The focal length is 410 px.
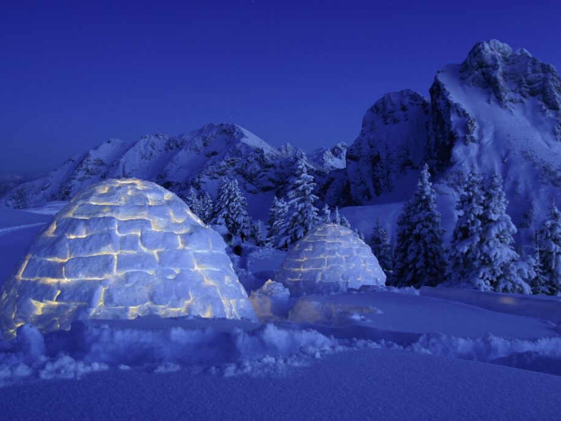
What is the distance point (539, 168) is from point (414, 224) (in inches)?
1492

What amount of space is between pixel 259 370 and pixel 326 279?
21.5 ft

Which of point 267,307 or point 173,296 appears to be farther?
point 267,307

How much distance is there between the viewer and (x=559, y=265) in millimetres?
20423

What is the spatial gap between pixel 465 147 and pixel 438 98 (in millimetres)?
11565

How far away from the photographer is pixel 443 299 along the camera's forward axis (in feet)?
22.8

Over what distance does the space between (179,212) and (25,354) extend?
8.83 feet

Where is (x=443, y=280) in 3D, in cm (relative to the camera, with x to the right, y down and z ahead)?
(864, 373, 2155)

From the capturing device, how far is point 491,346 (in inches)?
154

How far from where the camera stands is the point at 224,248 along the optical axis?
5.44m

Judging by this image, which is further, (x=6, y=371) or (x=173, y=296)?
(x=173, y=296)

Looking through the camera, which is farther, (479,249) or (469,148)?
(469,148)

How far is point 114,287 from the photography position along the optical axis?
4.30 m

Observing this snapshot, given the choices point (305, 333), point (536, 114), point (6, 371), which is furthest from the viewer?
point (536, 114)

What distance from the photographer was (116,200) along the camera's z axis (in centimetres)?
502

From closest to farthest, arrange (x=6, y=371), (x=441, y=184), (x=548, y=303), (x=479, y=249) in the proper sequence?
(x=6, y=371) < (x=548, y=303) < (x=479, y=249) < (x=441, y=184)

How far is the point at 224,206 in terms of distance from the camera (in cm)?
3480

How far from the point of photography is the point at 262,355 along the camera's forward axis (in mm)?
2963

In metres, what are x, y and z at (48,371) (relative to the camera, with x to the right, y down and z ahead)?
(-1.39, 0.97, 2.44)

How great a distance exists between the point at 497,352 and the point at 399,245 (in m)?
20.8

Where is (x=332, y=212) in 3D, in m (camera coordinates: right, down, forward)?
(8.38, 0.30, 64.89)

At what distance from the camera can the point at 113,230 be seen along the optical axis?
4636 mm

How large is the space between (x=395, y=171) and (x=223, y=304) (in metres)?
71.1
